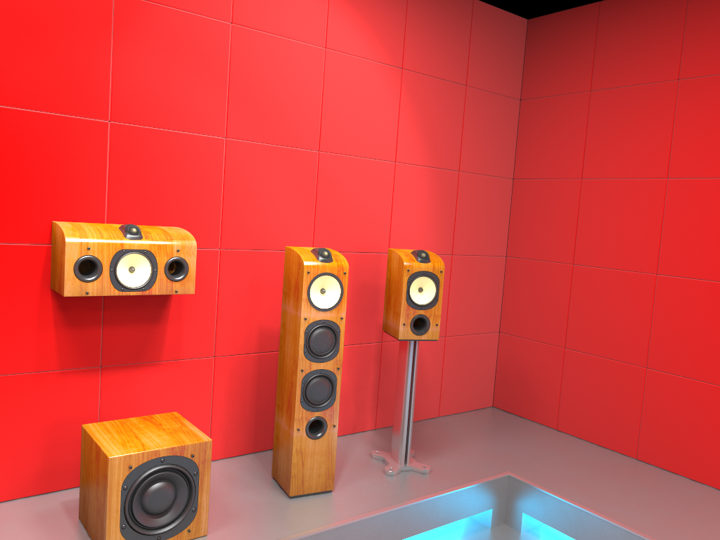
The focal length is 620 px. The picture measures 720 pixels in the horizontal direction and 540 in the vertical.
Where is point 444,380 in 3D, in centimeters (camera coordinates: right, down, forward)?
(52, 68, 383)

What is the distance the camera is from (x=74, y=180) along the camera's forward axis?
2.43 m

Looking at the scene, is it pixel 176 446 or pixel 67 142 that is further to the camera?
pixel 67 142

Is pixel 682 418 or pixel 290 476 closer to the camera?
pixel 290 476

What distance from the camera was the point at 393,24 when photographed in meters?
3.29

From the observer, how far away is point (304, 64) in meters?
2.99

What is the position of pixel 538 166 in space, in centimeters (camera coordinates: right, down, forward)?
(111, -64, 385)

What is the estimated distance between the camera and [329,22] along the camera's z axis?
3.05 meters

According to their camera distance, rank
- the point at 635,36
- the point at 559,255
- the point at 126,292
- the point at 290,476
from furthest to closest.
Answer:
the point at 559,255 > the point at 635,36 > the point at 290,476 > the point at 126,292

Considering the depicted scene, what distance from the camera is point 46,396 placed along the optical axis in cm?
246

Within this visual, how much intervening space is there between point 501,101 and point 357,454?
2.28 metres

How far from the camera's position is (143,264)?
2412 millimetres

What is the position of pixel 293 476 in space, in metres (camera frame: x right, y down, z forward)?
(-0.28, 0.86, 2.60)

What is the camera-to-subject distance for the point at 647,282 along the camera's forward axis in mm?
3301

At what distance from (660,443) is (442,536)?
1281mm

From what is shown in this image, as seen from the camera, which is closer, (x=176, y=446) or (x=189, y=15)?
(x=176, y=446)

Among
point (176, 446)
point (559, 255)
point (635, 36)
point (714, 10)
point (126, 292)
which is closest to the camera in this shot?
point (176, 446)

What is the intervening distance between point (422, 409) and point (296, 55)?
2.12 meters

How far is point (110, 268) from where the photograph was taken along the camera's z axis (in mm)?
2329

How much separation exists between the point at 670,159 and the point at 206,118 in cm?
232

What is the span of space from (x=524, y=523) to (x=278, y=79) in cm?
241

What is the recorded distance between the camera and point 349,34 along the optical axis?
10.3ft

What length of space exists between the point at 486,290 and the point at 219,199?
6.26 feet
